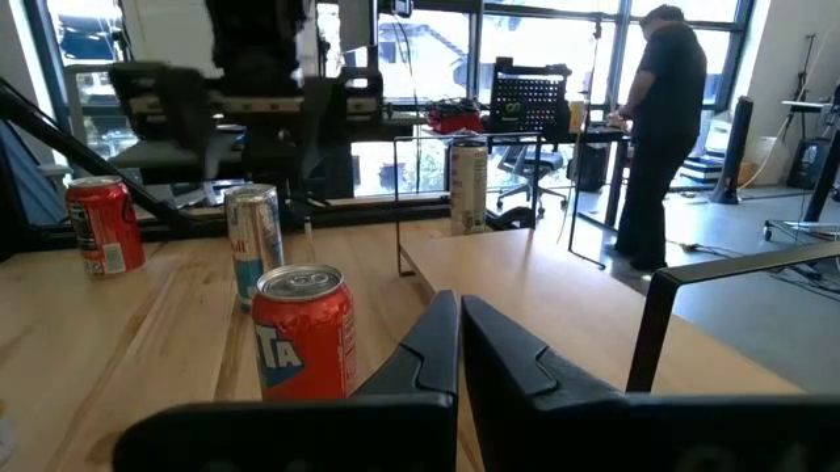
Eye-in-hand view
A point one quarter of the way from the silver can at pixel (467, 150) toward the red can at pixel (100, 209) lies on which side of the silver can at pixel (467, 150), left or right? left
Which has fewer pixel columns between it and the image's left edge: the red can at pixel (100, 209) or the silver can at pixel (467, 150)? the red can
